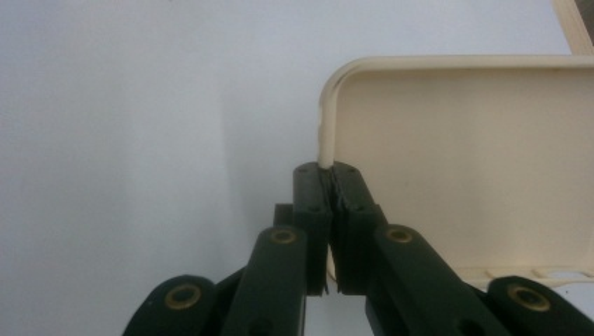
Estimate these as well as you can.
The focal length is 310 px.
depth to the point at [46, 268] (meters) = 0.121
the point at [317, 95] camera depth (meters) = 0.184
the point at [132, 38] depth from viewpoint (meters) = 0.157
